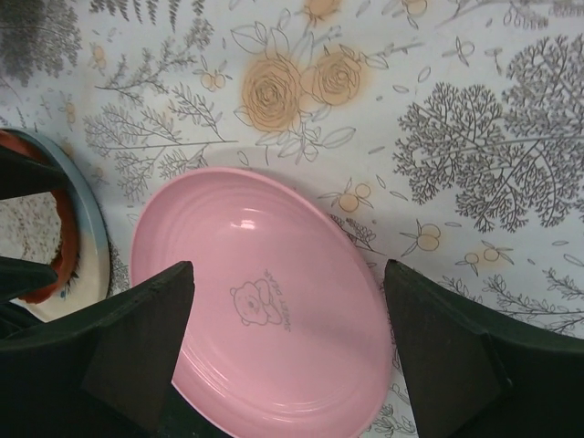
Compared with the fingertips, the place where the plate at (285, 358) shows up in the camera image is lower.
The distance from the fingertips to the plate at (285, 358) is 4.9 inches.
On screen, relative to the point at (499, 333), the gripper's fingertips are higher.
